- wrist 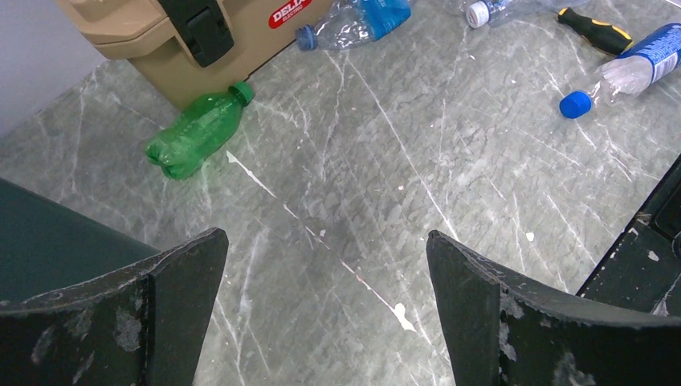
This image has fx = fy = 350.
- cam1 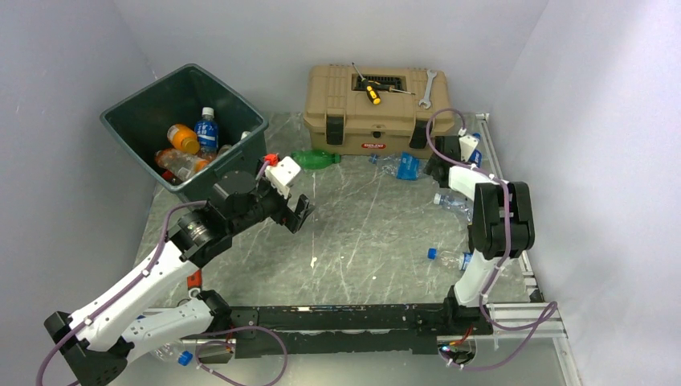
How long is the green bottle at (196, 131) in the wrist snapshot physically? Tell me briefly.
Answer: My estimate is 15.9 cm.
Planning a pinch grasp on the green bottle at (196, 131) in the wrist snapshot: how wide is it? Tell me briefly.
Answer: roughly 6.2 cm
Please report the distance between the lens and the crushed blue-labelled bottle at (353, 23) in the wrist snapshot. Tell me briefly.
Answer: That's 50.3 cm.
